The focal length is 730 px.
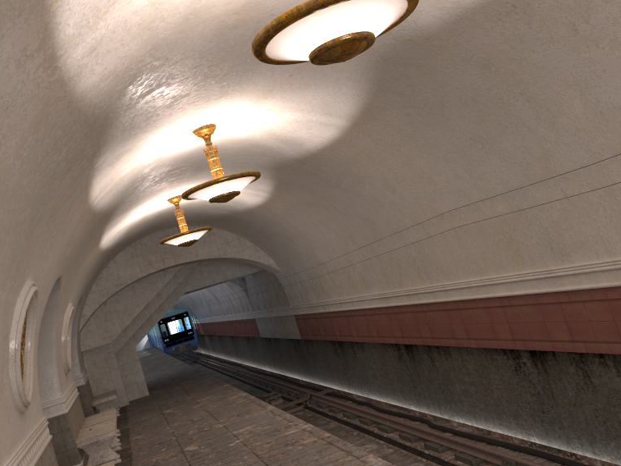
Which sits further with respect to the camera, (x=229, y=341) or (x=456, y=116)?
(x=229, y=341)

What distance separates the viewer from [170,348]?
43035 mm

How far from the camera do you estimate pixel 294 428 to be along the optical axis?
9.76 metres

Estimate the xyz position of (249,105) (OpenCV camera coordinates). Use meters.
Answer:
(-0.70, -1.48, 8.39)

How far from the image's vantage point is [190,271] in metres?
20.6

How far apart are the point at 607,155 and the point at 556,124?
519mm

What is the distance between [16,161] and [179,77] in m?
2.33

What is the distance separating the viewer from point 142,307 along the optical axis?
1858 centimetres

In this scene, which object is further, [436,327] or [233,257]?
[233,257]

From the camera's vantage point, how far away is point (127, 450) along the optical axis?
39.2 ft

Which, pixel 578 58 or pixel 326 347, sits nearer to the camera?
pixel 578 58

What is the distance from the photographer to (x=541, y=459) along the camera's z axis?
29.4ft

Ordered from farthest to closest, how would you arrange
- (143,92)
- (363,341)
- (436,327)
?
1. (363,341)
2. (436,327)
3. (143,92)

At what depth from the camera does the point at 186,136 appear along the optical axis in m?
8.99

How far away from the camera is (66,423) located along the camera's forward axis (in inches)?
427

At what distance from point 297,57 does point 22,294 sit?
373 cm

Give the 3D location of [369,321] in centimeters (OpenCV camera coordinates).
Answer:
(112, 168, 1396)

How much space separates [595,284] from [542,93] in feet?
6.82

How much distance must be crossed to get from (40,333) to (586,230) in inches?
304

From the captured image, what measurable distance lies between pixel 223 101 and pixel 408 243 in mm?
4193

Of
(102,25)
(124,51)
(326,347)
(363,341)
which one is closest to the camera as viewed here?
(102,25)

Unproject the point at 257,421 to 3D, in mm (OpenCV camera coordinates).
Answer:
(-803, 2867, 11076)

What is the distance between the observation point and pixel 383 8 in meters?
4.01
